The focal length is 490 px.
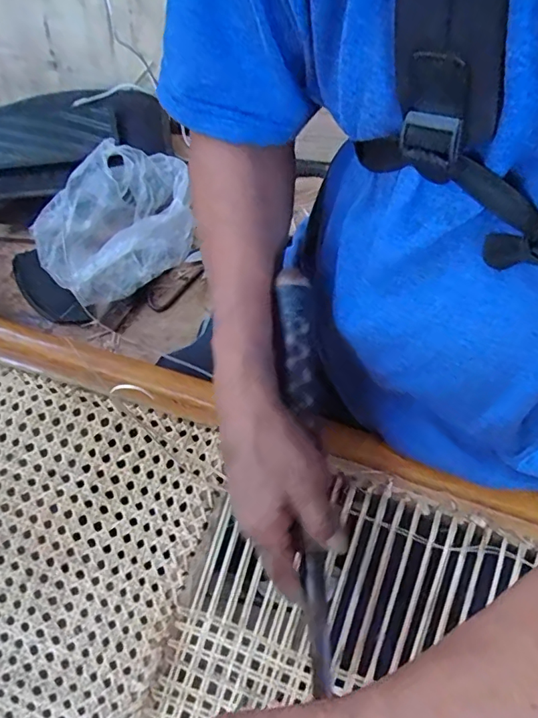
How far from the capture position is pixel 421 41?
0.21 m

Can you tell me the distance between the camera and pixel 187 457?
0.40 meters

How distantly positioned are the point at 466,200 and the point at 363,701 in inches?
10.18

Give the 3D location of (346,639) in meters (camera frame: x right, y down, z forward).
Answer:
(0.058, 0.209, 0.364)

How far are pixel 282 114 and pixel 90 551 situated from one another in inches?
14.04

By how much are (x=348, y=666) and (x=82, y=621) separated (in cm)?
20.8

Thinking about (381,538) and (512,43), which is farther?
(381,538)

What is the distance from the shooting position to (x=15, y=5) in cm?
63.8

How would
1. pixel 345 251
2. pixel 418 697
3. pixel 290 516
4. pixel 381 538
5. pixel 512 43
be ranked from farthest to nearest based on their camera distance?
pixel 381 538, pixel 345 251, pixel 290 516, pixel 418 697, pixel 512 43

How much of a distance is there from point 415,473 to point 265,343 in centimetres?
16.7

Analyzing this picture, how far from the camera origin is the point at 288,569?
308 millimetres

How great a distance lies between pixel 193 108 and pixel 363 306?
167mm

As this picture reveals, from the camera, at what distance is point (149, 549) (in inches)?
15.22

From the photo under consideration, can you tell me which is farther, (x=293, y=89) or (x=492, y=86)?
(x=293, y=89)

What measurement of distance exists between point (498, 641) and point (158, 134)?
68.1 cm

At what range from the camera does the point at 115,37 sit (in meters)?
0.64

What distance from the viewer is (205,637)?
0.37m

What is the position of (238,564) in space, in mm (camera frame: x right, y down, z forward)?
(-24, 159, 380)

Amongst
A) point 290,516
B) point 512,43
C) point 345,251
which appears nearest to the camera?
point 512,43

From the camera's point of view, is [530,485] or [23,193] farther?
[23,193]

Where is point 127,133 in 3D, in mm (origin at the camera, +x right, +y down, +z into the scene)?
(-188, -299, 648)

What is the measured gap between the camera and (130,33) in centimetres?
63.8

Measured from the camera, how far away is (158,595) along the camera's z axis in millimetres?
380
